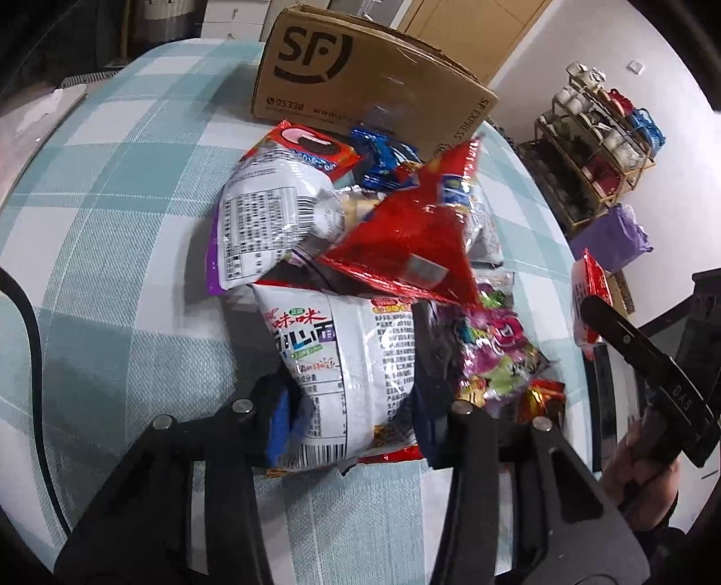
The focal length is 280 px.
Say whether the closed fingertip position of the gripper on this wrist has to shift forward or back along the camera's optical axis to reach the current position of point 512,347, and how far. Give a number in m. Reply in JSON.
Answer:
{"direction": "forward", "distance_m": 0.034}

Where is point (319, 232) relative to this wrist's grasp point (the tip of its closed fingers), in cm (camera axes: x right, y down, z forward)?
(-1.7, -6.1, 1.0)

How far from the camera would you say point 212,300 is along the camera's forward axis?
14.5cm

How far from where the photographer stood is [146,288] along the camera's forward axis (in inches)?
5.14

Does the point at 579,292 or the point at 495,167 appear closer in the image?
the point at 579,292

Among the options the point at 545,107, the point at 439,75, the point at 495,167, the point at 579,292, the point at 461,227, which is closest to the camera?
the point at 461,227

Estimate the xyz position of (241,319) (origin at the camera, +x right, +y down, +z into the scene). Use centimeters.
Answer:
(-6.3, 2.0, 14.7)

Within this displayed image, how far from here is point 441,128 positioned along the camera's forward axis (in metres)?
0.250

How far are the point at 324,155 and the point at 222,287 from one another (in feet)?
0.437

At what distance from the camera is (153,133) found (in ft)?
0.590

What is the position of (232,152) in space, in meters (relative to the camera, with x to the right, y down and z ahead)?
(-0.103, -0.112, 0.201)

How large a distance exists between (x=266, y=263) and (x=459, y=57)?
302.5 centimetres

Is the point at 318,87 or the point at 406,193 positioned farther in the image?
the point at 318,87

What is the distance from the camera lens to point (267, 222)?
0.121 metres

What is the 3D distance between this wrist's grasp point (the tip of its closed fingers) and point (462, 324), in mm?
75

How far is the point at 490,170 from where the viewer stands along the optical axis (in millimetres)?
375

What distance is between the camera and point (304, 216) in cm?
13.2

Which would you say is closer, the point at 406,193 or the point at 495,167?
the point at 406,193

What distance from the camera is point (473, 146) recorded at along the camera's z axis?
13.1 cm

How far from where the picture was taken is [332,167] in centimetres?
19.2

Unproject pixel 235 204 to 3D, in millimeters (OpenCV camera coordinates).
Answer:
(-56, -37, 119)

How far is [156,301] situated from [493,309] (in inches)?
8.73

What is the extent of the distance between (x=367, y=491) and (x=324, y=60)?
31.6cm

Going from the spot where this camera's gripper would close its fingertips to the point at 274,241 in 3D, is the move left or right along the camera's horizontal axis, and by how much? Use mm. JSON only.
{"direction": "left", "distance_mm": 36}

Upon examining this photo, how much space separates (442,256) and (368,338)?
0.051 metres

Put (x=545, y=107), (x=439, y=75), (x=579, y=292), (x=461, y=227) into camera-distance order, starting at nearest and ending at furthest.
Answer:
(x=461, y=227)
(x=579, y=292)
(x=439, y=75)
(x=545, y=107)
